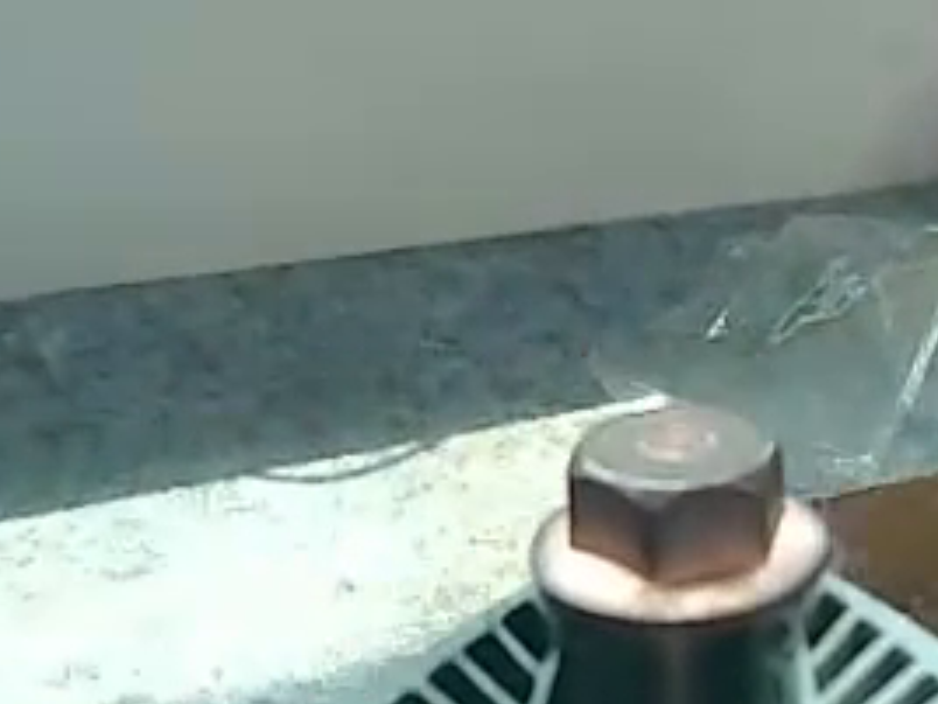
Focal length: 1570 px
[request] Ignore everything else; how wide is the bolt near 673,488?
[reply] 1.5 cm
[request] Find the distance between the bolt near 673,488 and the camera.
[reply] 10.5 cm
